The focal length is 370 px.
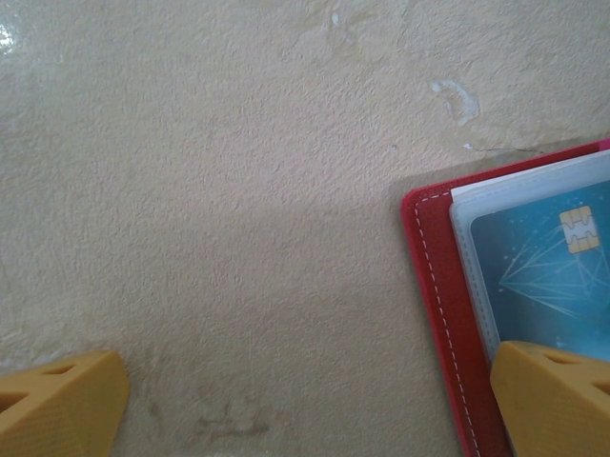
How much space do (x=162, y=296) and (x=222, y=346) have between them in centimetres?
2.0

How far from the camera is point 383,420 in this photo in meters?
0.10

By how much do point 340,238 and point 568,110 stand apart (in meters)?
0.07

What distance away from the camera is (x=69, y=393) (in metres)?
0.08

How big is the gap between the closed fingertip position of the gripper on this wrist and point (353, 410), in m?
0.02

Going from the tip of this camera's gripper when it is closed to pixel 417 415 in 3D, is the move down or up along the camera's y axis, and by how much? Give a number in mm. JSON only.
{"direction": "down", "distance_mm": 17}

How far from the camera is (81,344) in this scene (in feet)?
0.31

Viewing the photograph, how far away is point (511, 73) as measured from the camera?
0.10 m

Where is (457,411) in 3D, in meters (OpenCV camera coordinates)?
(0.041, 0.049, 0.097)

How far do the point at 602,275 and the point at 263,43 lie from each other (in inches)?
4.24

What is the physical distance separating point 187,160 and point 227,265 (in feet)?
0.10

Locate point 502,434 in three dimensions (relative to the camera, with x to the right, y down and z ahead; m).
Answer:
(0.053, 0.055, 0.096)

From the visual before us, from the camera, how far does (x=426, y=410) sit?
10.0 centimetres

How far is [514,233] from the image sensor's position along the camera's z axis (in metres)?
0.09

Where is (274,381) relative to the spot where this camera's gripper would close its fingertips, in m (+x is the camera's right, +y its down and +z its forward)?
(-0.008, 0.007, 0.004)

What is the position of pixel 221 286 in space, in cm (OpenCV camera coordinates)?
(-2.1, 1.6, 9.8)

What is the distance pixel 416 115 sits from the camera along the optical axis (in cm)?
10.2

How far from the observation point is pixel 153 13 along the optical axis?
99 millimetres

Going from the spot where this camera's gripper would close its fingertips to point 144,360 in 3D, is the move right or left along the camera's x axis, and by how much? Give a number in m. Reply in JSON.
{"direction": "left", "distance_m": 0.042}

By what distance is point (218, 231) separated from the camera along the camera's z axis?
0.322 ft

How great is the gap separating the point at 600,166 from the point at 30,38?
0.503ft

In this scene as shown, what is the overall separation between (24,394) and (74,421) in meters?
0.01
